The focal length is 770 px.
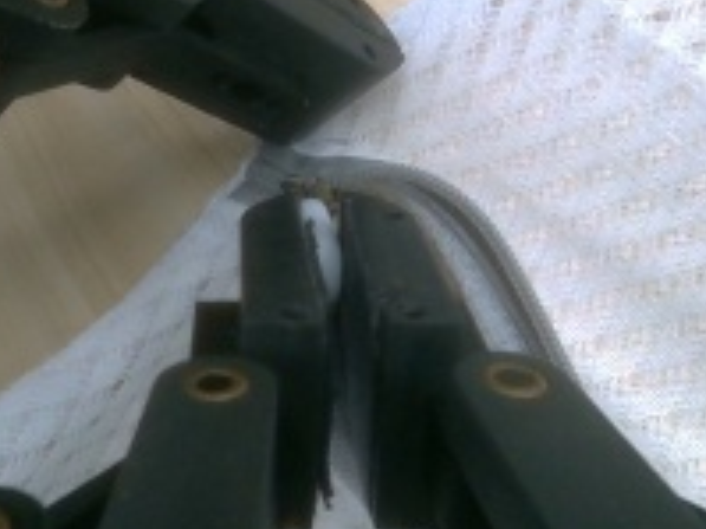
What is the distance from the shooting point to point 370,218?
9.1 cm

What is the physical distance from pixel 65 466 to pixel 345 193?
0.069 m

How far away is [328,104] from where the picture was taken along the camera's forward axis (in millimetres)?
119

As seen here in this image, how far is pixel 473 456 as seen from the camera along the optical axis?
0.218ft

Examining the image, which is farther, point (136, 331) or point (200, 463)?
point (136, 331)

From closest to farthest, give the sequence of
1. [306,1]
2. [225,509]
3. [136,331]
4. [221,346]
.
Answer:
[225,509] < [221,346] < [306,1] < [136,331]

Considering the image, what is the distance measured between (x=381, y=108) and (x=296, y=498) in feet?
0.237

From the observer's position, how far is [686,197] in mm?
118

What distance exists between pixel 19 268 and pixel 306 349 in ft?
0.313

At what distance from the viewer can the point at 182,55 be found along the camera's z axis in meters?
0.097

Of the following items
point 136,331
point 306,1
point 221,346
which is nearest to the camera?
point 221,346

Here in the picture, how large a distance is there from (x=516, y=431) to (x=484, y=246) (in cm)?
5.9

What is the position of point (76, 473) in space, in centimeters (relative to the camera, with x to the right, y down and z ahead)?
(-4.5, 3.4, 12.3)

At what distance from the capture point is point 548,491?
0.059 meters

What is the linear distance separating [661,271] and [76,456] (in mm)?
95

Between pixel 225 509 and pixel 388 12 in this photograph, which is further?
pixel 388 12

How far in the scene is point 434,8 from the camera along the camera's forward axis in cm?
13.1

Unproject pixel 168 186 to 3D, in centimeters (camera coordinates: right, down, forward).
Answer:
(-3.5, -1.5, 14.1)

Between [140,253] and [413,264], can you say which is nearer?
[413,264]

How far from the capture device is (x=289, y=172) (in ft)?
0.424

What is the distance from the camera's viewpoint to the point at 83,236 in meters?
0.144

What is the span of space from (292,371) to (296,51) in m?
0.052

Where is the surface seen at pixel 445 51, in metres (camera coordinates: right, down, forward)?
(0.015, -0.035, 0.129)
